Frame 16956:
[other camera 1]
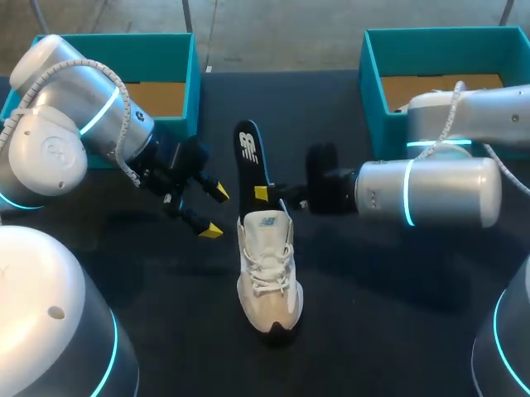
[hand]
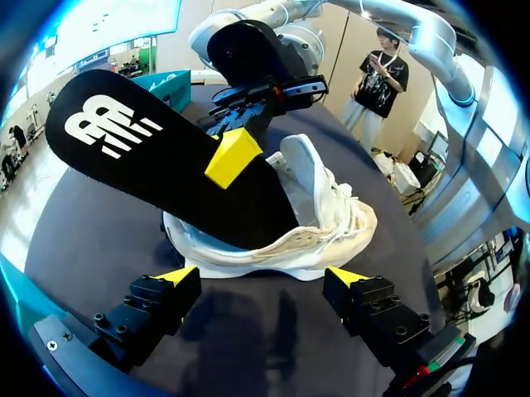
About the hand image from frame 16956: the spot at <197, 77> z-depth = 141.2 cm
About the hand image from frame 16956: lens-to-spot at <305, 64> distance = 16.6 cm
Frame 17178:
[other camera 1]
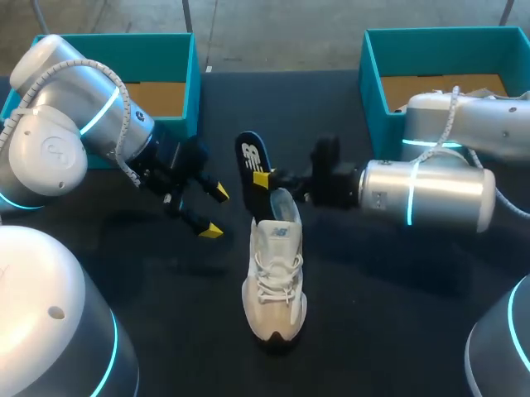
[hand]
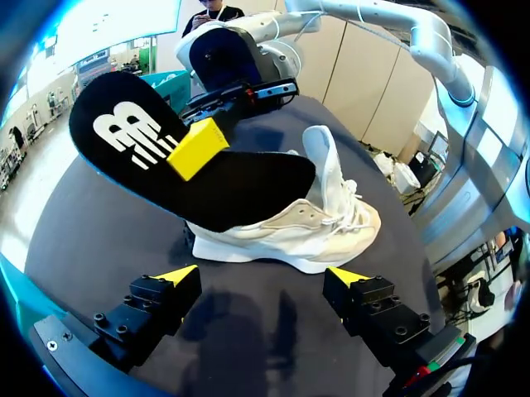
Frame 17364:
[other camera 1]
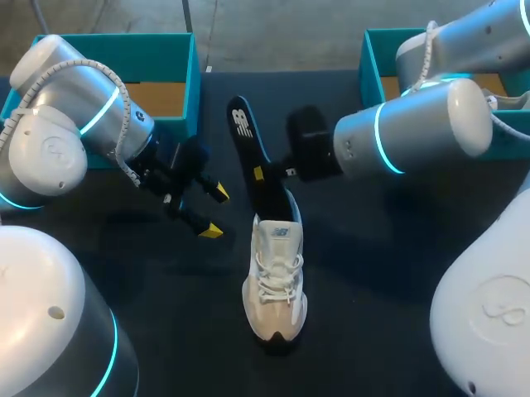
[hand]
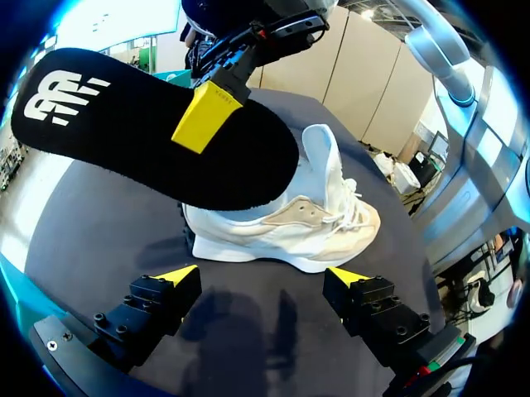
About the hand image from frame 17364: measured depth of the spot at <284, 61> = 149.4 cm
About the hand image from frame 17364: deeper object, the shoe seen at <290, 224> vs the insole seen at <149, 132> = the shoe
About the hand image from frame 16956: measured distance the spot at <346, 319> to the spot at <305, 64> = 25.4 cm
